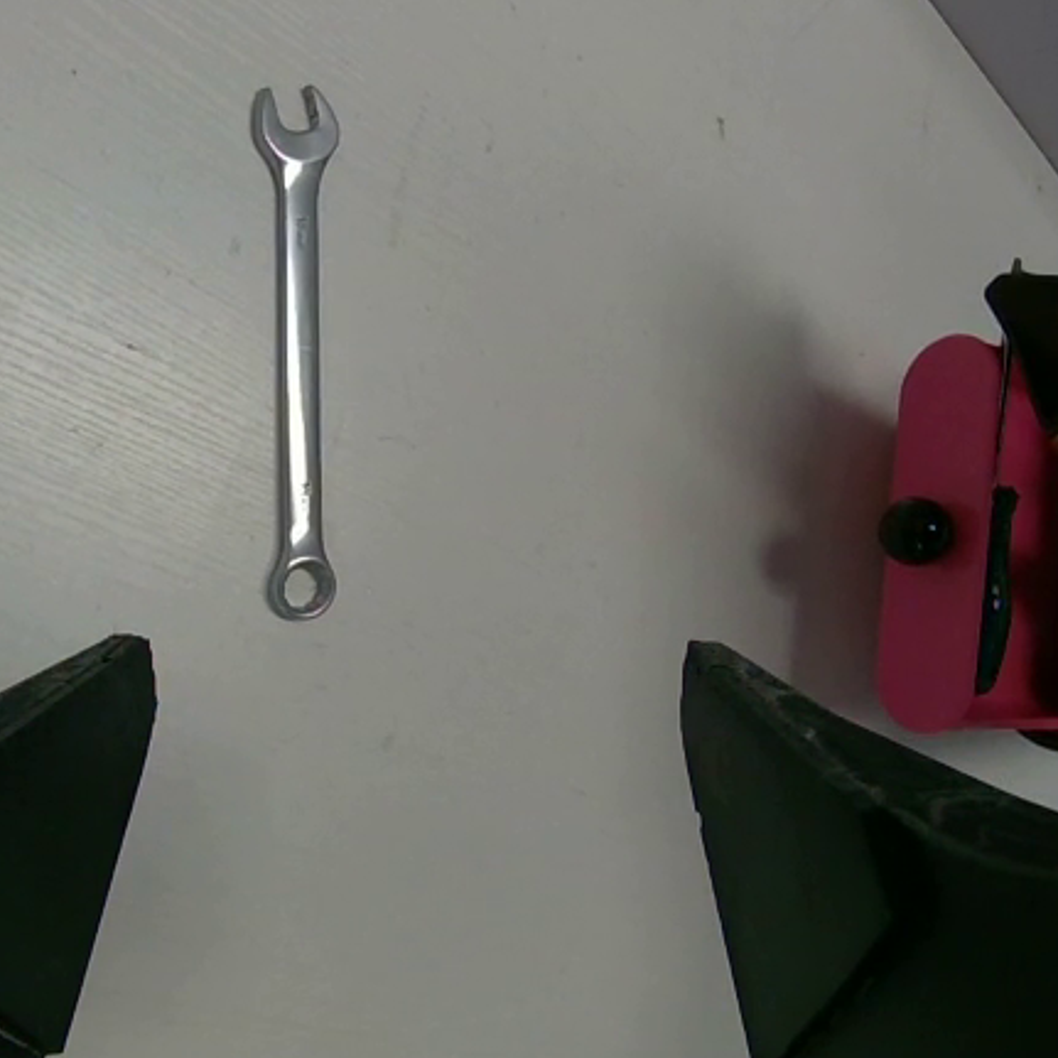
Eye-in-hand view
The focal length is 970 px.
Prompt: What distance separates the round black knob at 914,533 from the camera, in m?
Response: 0.419

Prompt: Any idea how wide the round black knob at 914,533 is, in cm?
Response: 3.0

